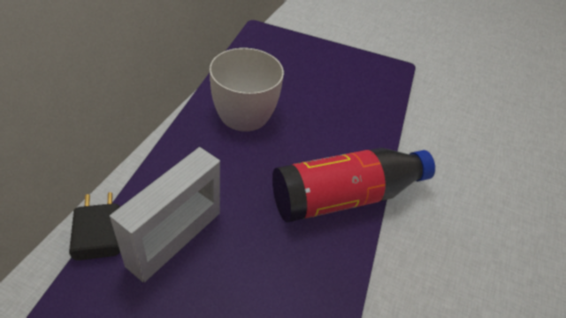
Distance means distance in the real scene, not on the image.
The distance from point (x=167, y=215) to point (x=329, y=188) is 0.139 m.
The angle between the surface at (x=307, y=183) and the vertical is 67°.
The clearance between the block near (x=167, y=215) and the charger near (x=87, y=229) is 0.011 m.
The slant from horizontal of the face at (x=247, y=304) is 0°.
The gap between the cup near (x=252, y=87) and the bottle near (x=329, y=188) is 0.075 m.
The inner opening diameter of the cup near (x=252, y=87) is 0.073 m.
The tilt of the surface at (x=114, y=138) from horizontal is 90°.
